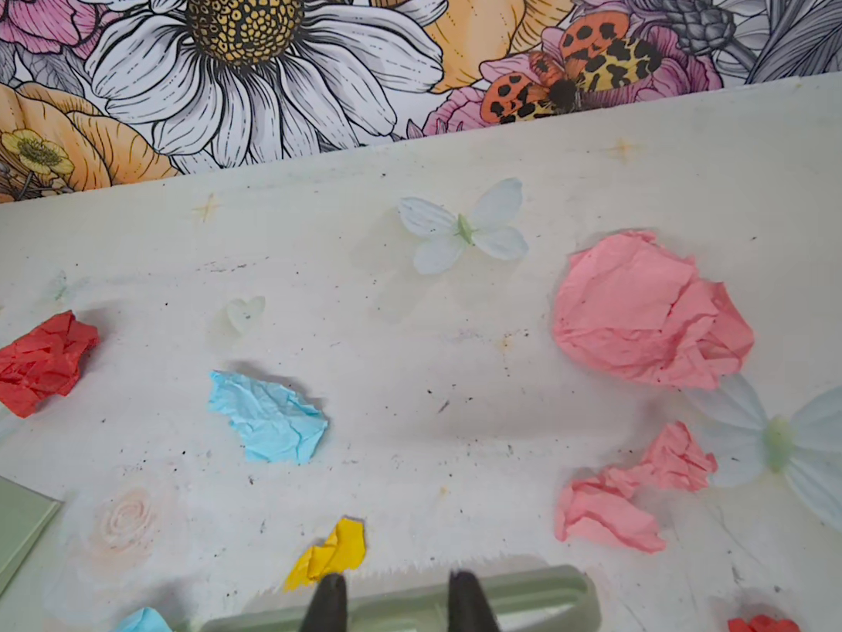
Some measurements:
Q1. At a 100 mm opening, is the big pink scrap at pixel [647, 313] too wide for the gripper fingers? Answer yes or no.
A1. no

Q2. right or left: to end up in the horizontal centre of the frame, which way does the big pink scrap at pixel [647, 313] move?
A2. left

Q3. In the picture, would the yellow scrap at pixel [329, 551] be moved right or left to get to the big pink scrap at pixel [647, 313]?
A3. right

